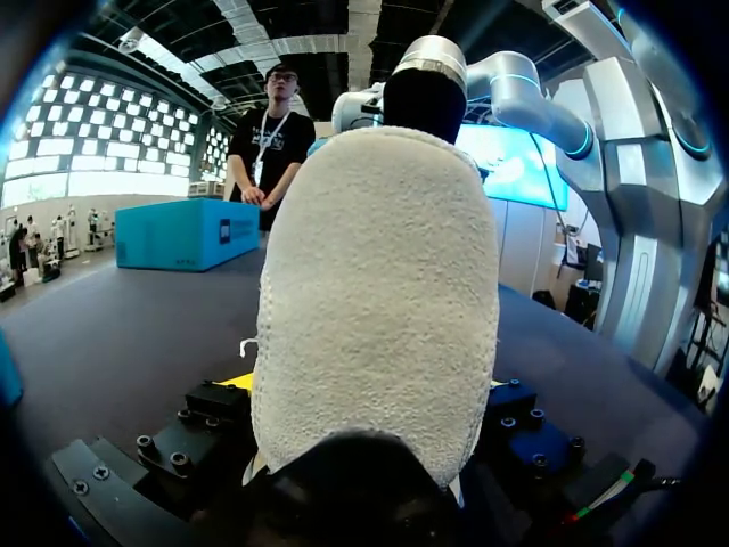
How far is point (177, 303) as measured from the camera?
0.239 meters

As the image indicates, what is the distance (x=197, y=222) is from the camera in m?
0.365

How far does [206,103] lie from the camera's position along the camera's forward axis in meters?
3.743

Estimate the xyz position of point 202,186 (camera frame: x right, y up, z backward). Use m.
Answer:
(-2.786, 1.610, -3.280)

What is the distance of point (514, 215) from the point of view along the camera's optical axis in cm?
218.3

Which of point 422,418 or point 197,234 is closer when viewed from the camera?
point 422,418

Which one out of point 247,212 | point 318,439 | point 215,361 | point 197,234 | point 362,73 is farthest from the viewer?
point 362,73

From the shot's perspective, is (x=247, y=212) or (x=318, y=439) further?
(x=247, y=212)

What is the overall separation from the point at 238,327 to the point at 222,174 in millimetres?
6352

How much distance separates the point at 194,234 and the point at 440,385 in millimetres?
478

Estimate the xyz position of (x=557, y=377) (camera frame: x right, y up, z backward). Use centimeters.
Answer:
(17.3, -8.8, -14.8)

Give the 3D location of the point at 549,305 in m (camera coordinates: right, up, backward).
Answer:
(1.994, -0.287, -1.996)

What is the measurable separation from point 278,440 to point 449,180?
0.081m

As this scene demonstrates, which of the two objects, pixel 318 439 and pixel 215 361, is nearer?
pixel 318 439

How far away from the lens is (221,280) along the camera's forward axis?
1.164 ft

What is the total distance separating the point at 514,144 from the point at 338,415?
2.143m

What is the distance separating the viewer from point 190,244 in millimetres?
374

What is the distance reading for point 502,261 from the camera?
2319mm

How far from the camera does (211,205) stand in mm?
389

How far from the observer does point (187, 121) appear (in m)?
3.911

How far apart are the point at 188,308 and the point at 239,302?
0.068 meters

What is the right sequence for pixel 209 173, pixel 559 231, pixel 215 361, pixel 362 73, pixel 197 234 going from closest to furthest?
pixel 215 361 → pixel 197 234 → pixel 559 231 → pixel 362 73 → pixel 209 173

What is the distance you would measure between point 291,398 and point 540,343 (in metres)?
0.277
